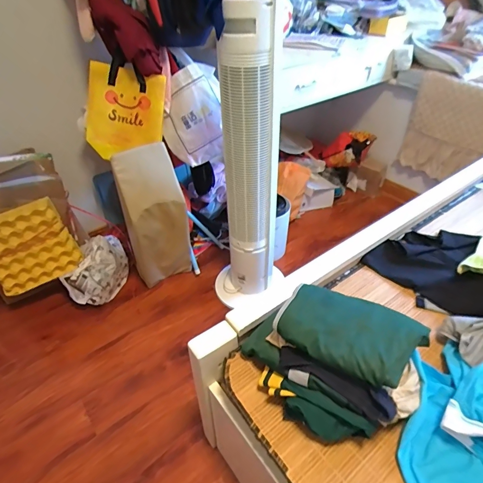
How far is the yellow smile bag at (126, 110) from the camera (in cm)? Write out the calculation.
Opposite edges: (107, 63), (107, 160)
Physical span ≈ 33.0 cm
Span in pixels = 160 - 63 = 97 px
Focal length ≈ 350 px
Depth = focal length · physical span / span in pixels = 350 · 33.0 / 97 = 119.1 cm
